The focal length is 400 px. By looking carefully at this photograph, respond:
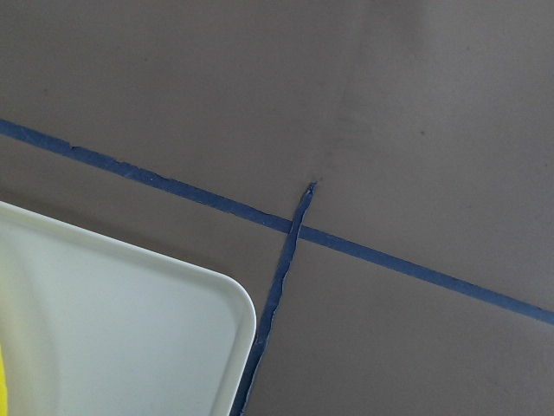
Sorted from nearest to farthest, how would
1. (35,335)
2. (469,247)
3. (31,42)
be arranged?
(35,335) → (31,42) → (469,247)

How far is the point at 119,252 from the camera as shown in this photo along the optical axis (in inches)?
10.65

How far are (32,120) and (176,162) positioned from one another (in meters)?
0.099

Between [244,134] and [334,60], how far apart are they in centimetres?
9.8

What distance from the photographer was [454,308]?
31.9 centimetres

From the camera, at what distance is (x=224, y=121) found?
0.300 meters

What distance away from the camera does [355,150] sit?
0.318 metres

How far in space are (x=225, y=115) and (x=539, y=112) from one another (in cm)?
28.0

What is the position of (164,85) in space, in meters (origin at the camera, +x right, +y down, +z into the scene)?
(-0.082, -0.091, 0.294)

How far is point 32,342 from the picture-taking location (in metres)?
0.255

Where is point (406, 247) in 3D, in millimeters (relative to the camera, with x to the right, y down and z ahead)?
(101, 29, 317)

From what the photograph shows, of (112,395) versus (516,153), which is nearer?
(112,395)

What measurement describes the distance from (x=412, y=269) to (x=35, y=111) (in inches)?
11.71

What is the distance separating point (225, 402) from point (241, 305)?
0.065 meters

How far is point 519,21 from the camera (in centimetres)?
36.6

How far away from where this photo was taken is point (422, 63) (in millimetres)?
340

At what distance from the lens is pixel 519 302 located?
0.331 meters

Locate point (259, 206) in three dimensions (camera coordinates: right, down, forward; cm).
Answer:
(-1.3, -0.3, 29.7)

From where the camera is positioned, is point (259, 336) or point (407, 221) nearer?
point (259, 336)

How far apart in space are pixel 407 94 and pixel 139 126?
0.214 m

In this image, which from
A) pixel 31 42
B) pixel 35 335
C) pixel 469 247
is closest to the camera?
pixel 35 335

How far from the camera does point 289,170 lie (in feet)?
1.002

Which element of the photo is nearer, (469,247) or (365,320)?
(365,320)
